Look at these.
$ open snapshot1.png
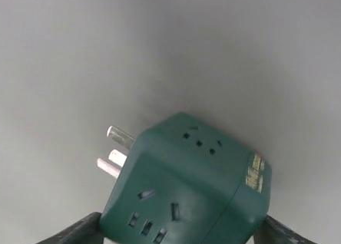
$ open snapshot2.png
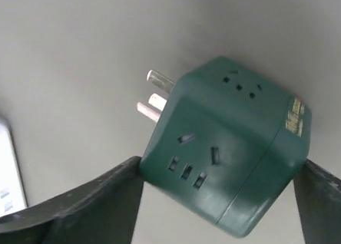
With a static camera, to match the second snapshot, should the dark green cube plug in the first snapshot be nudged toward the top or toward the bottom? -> Toward the top
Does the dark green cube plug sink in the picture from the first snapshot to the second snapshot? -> No
